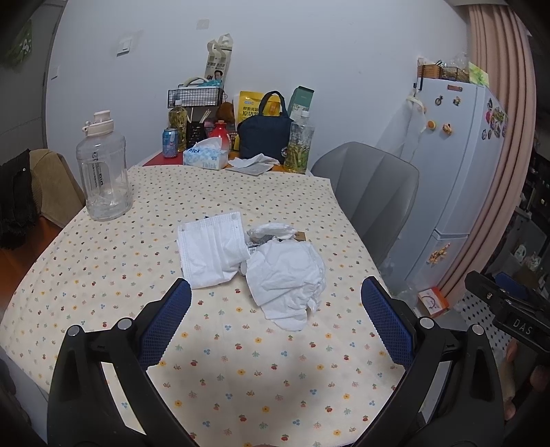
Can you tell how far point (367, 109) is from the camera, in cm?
105.0 centimeters
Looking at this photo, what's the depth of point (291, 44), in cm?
82.6 centimeters
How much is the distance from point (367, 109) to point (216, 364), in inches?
52.8 inches
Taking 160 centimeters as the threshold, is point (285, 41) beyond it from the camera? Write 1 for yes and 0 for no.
0
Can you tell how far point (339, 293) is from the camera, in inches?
12.0 inches
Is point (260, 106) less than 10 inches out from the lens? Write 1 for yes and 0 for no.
0
